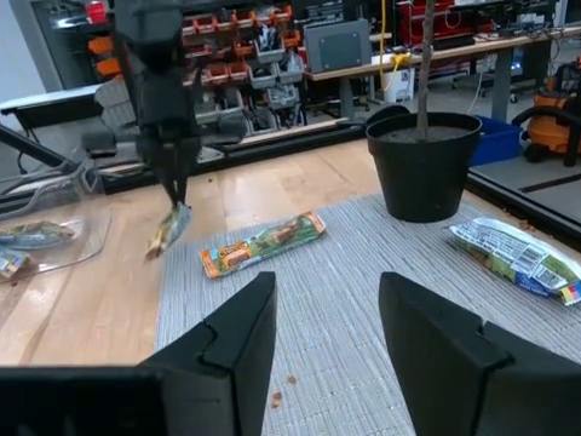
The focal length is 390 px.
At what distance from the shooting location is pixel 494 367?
5.8 centimetres

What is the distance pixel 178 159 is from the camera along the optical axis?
0.444m

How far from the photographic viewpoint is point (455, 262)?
0.367 meters

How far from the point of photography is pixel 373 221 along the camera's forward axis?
45.8 centimetres

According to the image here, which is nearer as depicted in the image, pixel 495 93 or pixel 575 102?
pixel 575 102

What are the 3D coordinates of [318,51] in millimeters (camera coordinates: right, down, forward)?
(150, -882, 2073)

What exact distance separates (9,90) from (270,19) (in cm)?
334.1

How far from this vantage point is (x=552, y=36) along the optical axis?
2488 millimetres

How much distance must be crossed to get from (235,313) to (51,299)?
0.415 metres

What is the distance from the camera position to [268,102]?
2205 millimetres

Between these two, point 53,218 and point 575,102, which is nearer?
point 53,218

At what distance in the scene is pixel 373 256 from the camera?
15.56 inches

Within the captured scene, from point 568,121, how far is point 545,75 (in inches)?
42.27

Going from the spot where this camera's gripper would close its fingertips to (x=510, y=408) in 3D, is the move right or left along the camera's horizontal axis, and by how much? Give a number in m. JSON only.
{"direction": "right", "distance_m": 0.020}

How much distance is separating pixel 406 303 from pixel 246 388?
4.0 centimetres

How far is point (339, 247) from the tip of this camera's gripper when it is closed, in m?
0.312

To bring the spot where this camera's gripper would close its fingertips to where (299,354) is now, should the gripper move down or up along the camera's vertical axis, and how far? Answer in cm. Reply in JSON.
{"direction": "down", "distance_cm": 8.4}

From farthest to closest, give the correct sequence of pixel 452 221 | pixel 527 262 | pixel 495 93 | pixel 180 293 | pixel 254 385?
1. pixel 495 93
2. pixel 452 221
3. pixel 180 293
4. pixel 527 262
5. pixel 254 385

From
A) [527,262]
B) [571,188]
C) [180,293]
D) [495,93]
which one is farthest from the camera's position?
[495,93]

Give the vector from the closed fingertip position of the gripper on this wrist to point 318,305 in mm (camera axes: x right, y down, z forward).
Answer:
(14, 58, 232)

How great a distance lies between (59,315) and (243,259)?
0.188m

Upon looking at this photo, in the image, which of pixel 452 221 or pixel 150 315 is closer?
pixel 150 315

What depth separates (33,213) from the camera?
0.431 metres

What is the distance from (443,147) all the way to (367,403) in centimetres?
25.0

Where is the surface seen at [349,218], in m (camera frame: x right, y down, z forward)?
(0.071, 0.001, 0.473)

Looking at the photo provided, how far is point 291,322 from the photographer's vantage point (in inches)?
12.85

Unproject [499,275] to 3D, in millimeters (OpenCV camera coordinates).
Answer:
(182, 50, 340)
